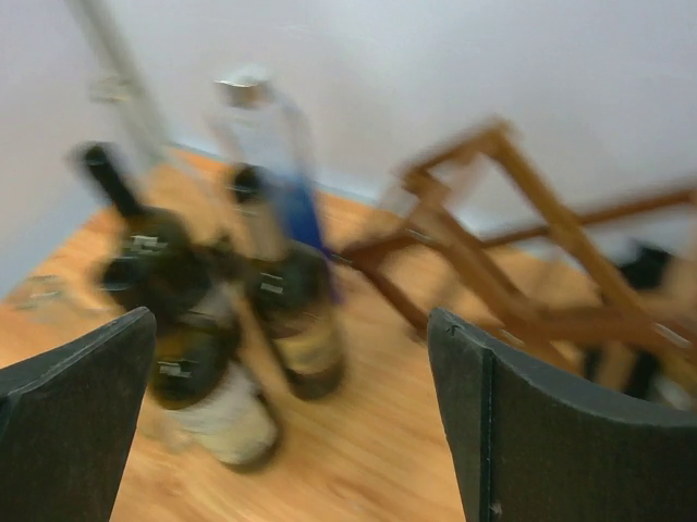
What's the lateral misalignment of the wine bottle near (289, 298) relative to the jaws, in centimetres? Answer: left 1.0 centimetres
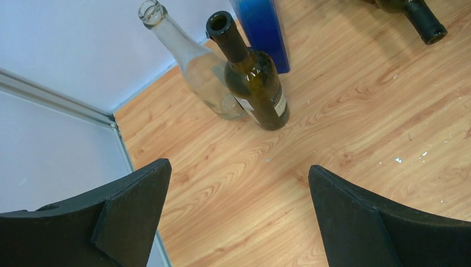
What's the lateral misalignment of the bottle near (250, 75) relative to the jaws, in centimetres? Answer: right 1.2 centimetres
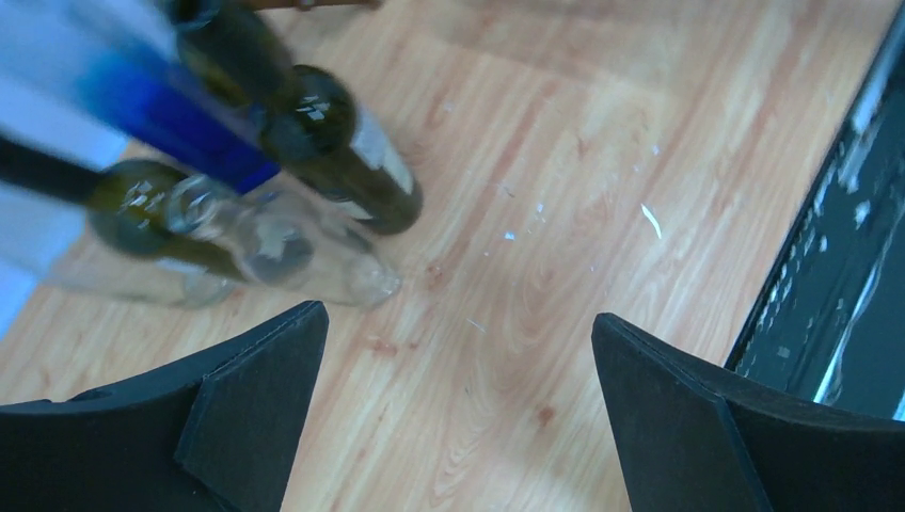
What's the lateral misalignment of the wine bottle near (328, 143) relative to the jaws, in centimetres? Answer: left 9.0 centimetres
